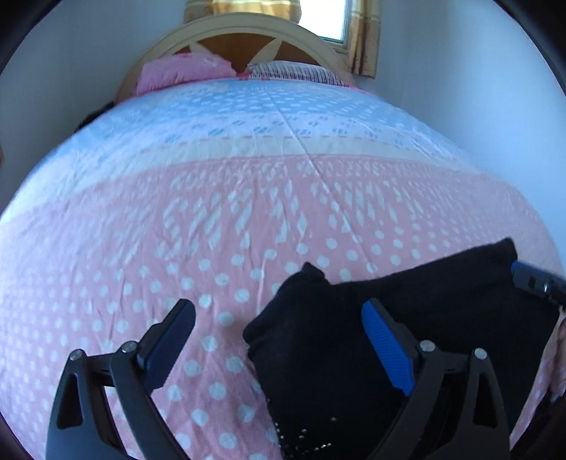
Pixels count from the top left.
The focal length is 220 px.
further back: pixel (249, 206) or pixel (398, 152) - Pixel (398, 152)
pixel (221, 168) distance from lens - 26cm
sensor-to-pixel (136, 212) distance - 20cm
